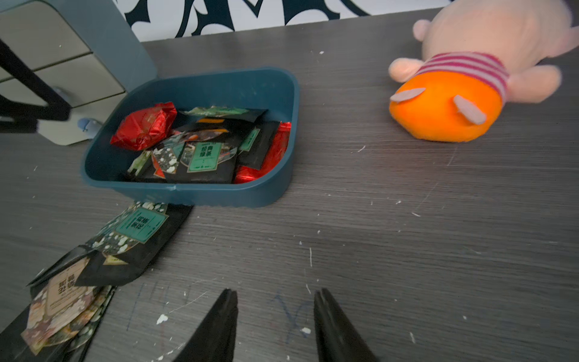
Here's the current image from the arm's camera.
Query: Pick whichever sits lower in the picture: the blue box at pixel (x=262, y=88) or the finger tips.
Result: The finger tips are lower in the picture.
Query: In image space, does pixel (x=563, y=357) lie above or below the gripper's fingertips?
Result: In the image, pixel (x=563, y=357) is below the gripper's fingertips.
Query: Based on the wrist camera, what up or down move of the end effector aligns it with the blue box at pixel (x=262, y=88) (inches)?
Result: 2.8 inches up in the wrist view.
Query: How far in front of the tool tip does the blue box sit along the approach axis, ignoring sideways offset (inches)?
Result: About 8.9 inches, forward only.
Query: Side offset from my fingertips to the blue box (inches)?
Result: Looks like 1.0 inches left.
